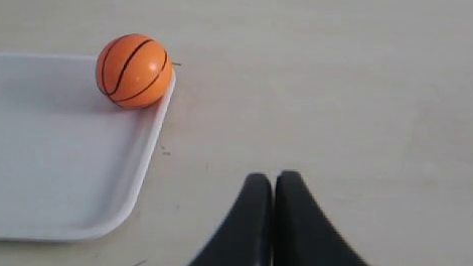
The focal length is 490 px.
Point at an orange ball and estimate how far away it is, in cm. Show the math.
Position in the image: (134, 71)
Endpoints: (100, 54), (167, 88)
Apparent span = sqrt((167 - 100)^2 + (88 - 54)^2) = 75 px
Real span ≈ 5.8 cm
Distance from the camera = focal length * real span / apparent span = 490 * 5.8 / 75 = 37.9 cm
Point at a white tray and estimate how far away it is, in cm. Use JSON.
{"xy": [44, 228], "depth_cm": 32.0}
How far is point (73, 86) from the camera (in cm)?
44.3
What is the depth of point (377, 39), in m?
0.53
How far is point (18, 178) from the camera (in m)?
0.35
